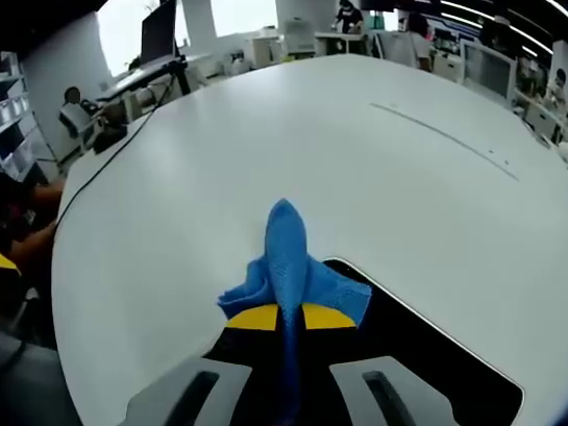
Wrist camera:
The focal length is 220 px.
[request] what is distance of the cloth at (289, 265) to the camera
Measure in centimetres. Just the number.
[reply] 11.5
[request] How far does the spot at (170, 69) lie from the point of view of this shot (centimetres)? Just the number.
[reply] 54.5
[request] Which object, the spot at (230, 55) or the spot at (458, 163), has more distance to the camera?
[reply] spot at (230, 55)
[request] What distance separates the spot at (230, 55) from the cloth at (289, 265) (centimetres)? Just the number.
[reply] 508.4
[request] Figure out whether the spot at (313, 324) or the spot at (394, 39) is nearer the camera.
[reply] spot at (313, 324)
